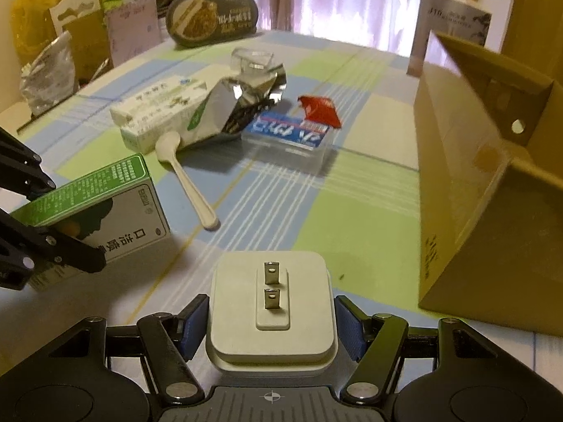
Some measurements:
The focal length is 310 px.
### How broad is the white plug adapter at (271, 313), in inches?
Around 2.1 inches across.

